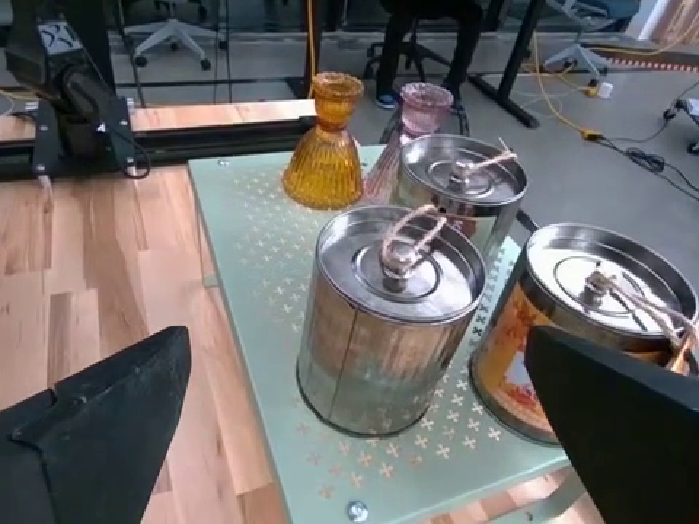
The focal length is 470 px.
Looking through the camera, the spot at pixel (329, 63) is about 329 cm away.
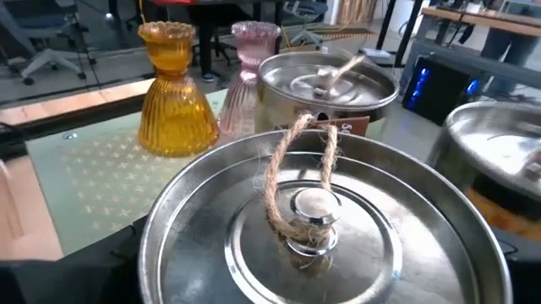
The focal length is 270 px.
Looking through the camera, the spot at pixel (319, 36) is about 393 cm away.
